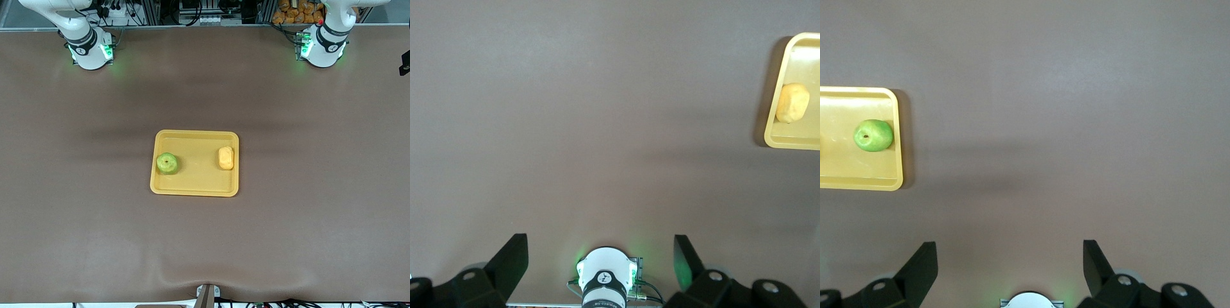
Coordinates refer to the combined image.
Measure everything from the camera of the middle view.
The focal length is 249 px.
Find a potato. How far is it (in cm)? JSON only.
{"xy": [793, 102], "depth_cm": 56.6}
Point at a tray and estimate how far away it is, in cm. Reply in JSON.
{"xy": [778, 138], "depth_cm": 63.1}
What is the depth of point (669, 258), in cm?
75.9
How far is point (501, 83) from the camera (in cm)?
62.0
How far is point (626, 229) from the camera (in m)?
0.73
